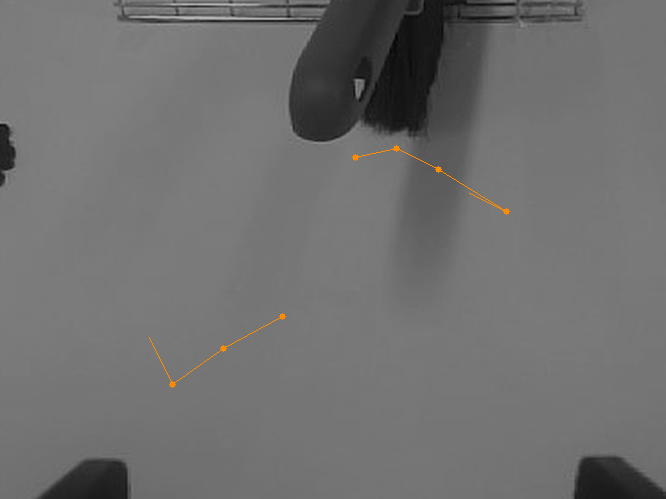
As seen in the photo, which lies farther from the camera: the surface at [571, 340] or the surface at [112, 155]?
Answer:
the surface at [112, 155]
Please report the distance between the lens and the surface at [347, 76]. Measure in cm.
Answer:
33.5 cm
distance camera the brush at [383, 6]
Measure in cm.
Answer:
36.7 cm
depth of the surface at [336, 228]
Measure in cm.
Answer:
46.0 cm
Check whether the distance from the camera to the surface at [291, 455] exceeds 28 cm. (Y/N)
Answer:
Y
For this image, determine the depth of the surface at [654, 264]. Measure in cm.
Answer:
42.5 cm
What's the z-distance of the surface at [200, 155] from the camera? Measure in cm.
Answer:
50.8 cm
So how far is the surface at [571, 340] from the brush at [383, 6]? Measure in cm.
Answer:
16.7 cm
